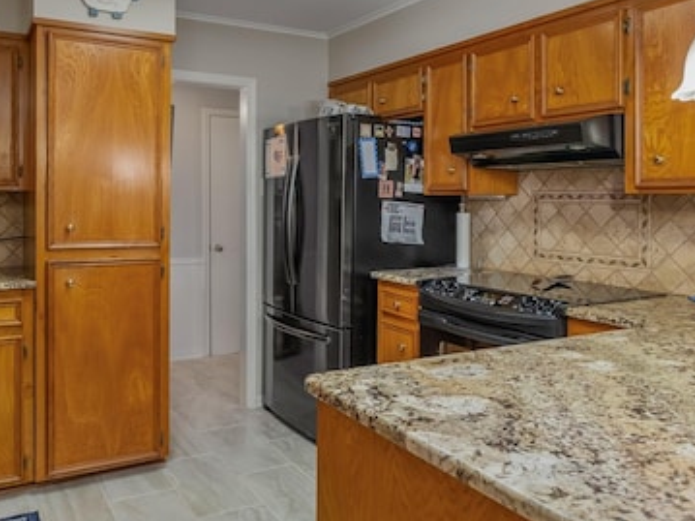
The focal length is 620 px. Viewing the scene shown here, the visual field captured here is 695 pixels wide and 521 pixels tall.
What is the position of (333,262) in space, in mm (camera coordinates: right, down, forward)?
(-82, 4, 3333)

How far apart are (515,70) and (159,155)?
68.8 inches

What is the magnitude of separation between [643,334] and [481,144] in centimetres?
135

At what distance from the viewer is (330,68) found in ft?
13.9

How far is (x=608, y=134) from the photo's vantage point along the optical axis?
2.59 meters

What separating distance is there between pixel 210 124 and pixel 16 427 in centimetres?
302

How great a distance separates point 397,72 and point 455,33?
1.46 ft

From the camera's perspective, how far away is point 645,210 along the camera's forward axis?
9.25 ft

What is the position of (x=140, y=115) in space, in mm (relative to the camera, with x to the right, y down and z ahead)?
(-1007, -704, 2882)

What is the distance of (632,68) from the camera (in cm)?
250

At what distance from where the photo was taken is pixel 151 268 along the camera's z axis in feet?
9.81

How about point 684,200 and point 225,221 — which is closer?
point 684,200

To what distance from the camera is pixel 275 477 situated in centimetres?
307

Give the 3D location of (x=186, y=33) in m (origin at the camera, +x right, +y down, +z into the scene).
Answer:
(-0.99, -1.39, 3.65)

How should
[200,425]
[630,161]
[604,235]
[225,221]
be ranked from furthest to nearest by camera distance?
[225,221], [200,425], [604,235], [630,161]

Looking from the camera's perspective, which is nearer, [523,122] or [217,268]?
[523,122]

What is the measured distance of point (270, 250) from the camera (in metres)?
3.85

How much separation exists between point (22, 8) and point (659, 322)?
3.05m

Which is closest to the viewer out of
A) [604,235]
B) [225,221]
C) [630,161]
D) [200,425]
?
[630,161]

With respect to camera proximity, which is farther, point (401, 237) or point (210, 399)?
point (210, 399)

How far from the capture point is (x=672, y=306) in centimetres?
241

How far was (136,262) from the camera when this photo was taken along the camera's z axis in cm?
294

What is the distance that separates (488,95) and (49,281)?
2.26 metres
